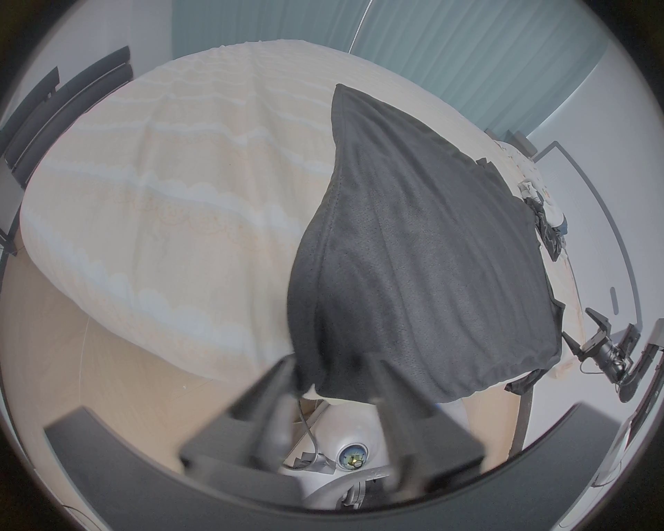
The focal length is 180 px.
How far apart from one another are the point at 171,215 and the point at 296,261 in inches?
3.55

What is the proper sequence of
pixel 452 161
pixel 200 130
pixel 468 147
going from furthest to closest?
1. pixel 468 147
2. pixel 452 161
3. pixel 200 130

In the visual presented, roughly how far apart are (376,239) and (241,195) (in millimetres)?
99

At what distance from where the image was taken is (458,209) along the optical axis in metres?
0.194

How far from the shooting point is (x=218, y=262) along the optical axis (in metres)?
0.092

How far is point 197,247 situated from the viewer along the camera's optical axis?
0.091 m

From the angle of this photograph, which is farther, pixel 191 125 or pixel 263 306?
pixel 191 125

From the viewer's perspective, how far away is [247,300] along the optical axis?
91mm

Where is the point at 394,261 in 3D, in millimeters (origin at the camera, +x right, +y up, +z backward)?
(47, 3, -130)

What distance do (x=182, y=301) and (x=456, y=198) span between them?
0.986ft

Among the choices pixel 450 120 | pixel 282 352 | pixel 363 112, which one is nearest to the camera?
pixel 282 352

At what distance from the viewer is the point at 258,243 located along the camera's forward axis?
10.4cm

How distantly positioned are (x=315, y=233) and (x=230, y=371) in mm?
100

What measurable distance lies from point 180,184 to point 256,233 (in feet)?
0.242

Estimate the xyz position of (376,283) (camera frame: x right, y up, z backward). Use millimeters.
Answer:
(31, -13, -123)

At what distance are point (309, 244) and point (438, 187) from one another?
0.627ft

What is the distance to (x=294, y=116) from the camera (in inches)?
6.73

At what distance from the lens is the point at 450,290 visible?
0.437 ft

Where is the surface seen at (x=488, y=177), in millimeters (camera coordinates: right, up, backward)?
(361, 203, -306)

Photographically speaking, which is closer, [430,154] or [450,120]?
[430,154]

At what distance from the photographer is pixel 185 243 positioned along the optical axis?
8.9 cm

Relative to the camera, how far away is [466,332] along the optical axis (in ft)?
0.425

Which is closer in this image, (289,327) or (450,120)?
(289,327)
